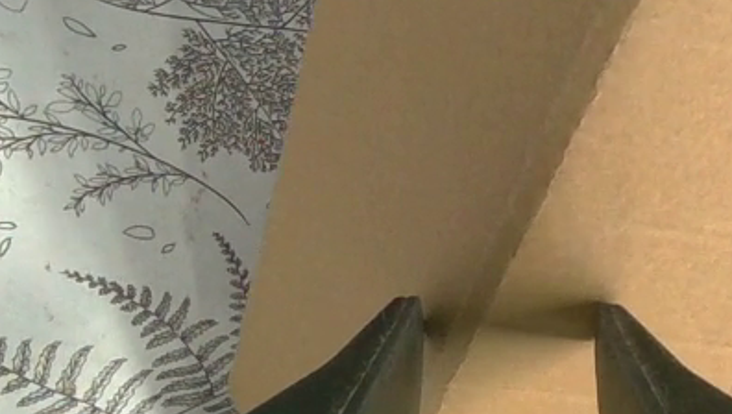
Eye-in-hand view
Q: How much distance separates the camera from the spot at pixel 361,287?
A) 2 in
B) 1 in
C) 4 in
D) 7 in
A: D)
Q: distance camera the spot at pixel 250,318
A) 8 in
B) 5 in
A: A)
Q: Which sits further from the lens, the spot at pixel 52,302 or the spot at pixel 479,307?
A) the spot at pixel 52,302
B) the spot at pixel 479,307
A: A)
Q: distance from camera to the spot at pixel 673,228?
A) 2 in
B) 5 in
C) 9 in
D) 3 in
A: B)
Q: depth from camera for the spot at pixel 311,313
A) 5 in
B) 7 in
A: B)
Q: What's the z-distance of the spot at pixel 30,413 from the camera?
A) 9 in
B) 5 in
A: A)
